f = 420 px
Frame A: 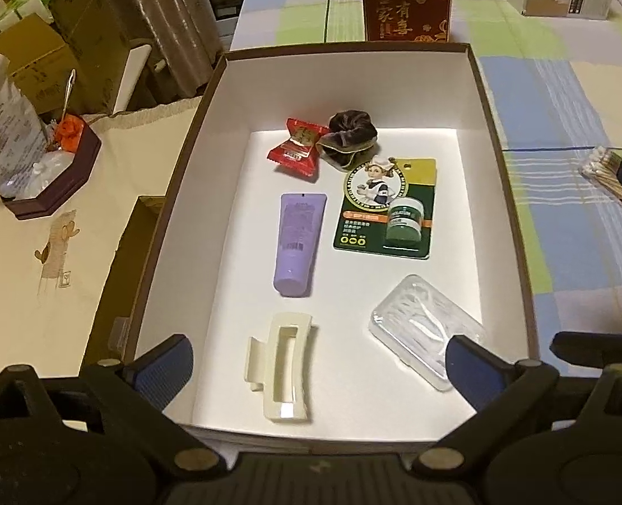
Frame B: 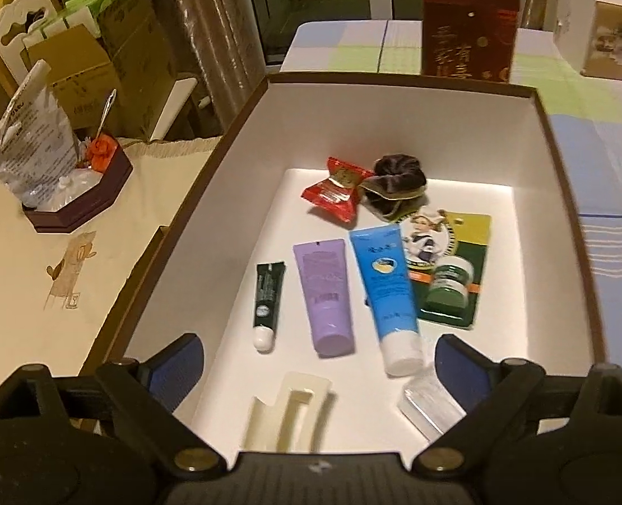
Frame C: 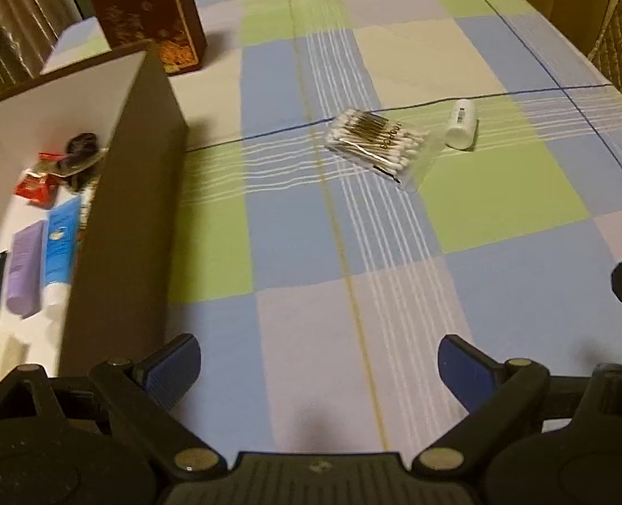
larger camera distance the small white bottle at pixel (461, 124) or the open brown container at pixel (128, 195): The small white bottle.
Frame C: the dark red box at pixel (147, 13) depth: 0.400 meters.
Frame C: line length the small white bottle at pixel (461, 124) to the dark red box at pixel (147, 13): 0.368 meters.
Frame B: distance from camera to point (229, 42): 1.491 meters.
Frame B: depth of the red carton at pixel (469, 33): 0.378 meters.
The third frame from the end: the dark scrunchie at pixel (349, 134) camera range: 0.405 meters.
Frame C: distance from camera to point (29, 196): 0.378 meters.
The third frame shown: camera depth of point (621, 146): 0.347 meters.
